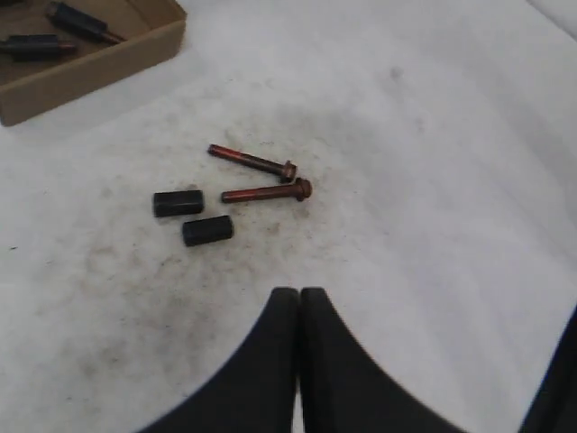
Question: how far away is the spot at <34, 162> from the camera in this shot
Answer in cm.
Answer: 31.1cm.

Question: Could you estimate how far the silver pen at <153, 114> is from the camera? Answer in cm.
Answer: Not found.

Question: From this vantage point, how far off is the sleeves at <207, 231>? Answer in cm.
Answer: 31.5cm.

Question: Give me the depth of the spot at <321, 343>. Answer in cm.
Answer: 8.7cm.

Question: how much farther is the bolts at <262, 193> compared to the spot at <150, 381>
Answer in cm.
Answer: 7.7cm.

